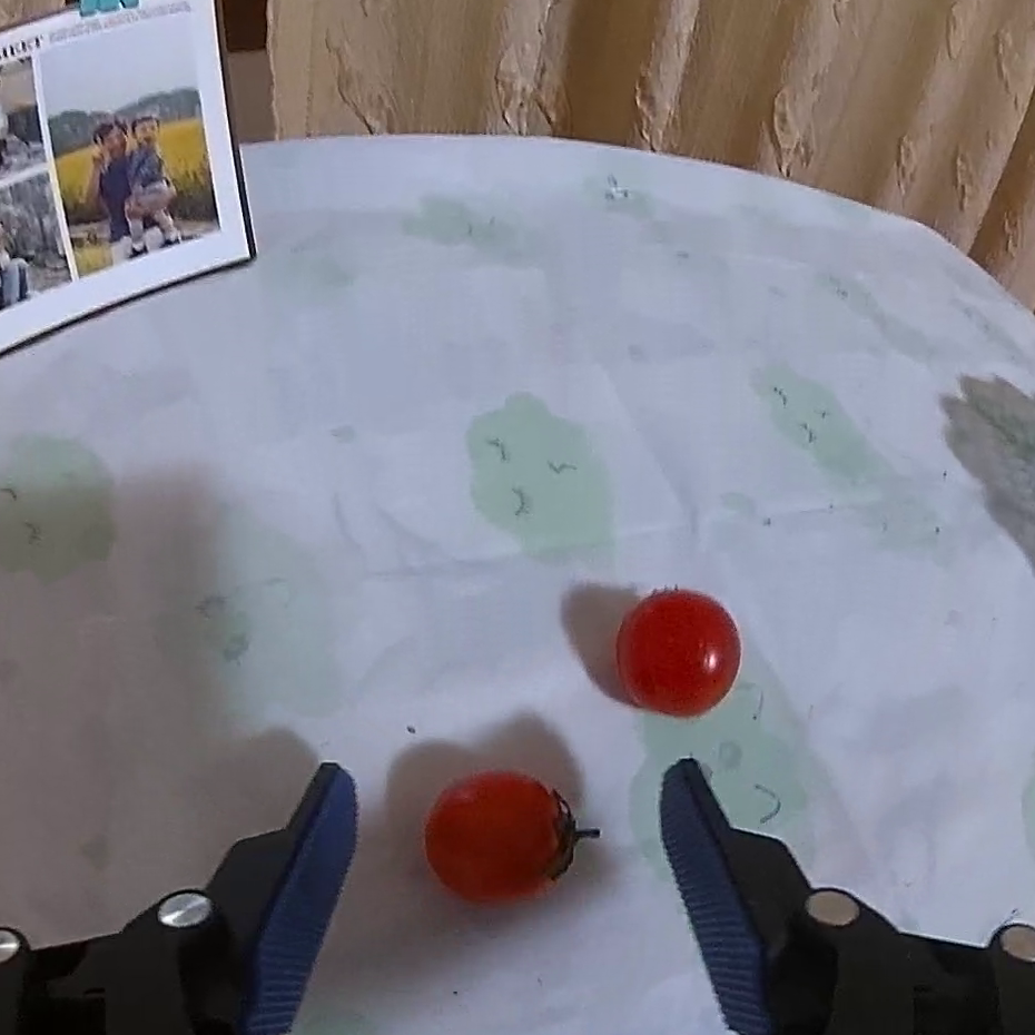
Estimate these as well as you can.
In photo terms, if a rope tied to the small red fruit near (679, 646) is pulled leftwards, does the small red fruit near (679, 646) move away from the centre or toward the centre?
toward the centre
If the centre marker had to be moved to sit on the photo booklet, should the marker go right or left?
left
Starting at the middle of the photo, does the path to the photo booklet head towards or away from the left border?
towards
If a gradient fades the image to black at its top edge, which of the photo booklet or the small red fruit near (679, 646) would be dimmed more?
the photo booklet
Scrolling through this picture from its upper end, which of the photo booklet or the small red fruit near (679, 646) do you come across first?
the photo booklet
